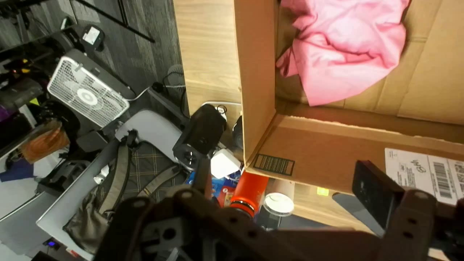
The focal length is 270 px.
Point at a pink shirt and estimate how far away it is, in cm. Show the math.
Pixel: (348, 54)
Edge pixels: (284, 53), (401, 53)
Apparent span = 401 - 284 = 117 px
Actual span ≈ 22.8 cm
Distance = focal length × actual span / apparent span = 270 × 22.8 / 117 = 52.6 cm
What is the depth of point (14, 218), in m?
1.964
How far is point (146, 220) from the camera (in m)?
0.099
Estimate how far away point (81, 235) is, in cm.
133.3
